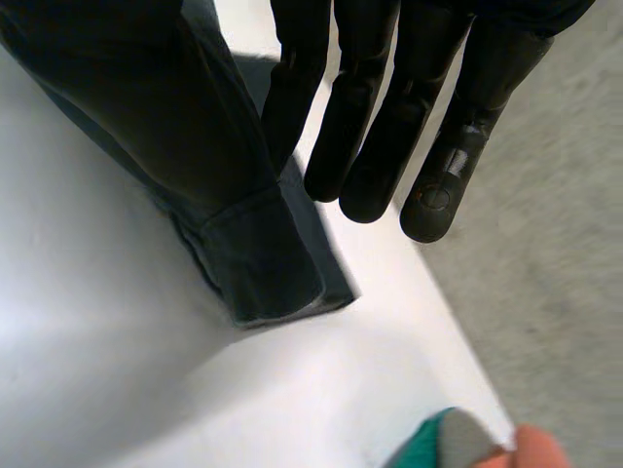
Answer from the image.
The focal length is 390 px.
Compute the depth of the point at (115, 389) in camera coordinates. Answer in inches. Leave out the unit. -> 9.8
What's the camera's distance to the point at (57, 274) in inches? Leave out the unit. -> 10.2
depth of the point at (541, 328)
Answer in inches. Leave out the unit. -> 24.3
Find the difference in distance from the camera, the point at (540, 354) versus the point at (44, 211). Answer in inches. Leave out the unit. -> 13.5
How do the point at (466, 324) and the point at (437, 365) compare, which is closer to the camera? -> point at (437, 365)
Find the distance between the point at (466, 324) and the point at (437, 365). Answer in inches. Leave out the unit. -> 6.4
